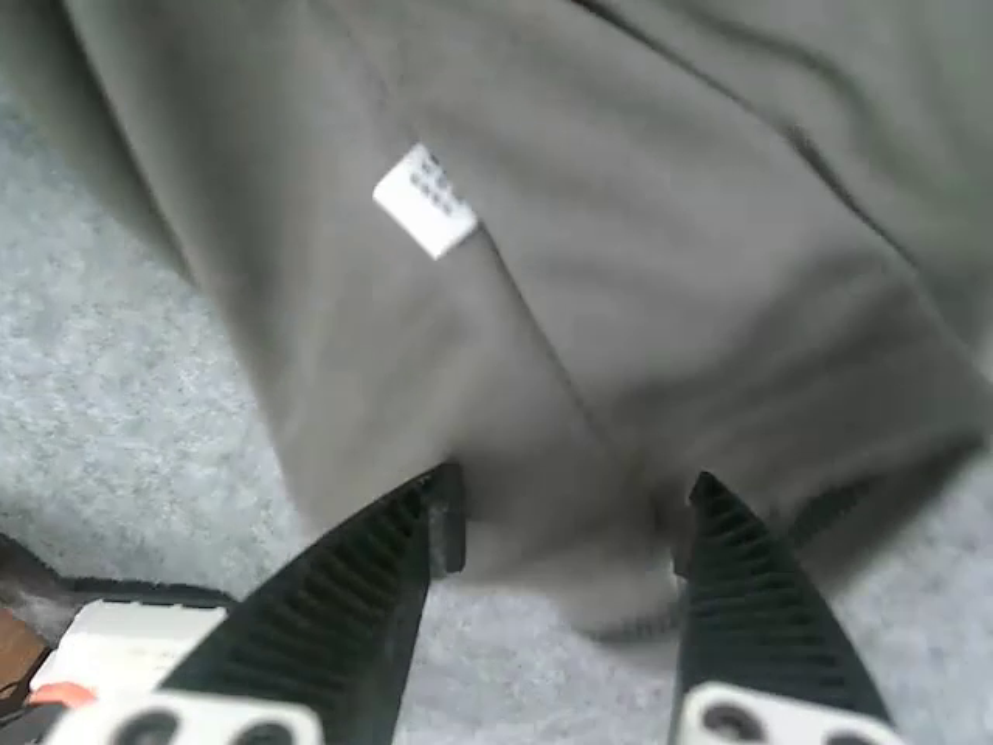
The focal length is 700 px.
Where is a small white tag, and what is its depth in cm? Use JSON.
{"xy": [422, 200], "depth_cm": 14.4}
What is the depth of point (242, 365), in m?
0.170
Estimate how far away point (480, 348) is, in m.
0.155
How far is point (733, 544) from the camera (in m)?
0.109
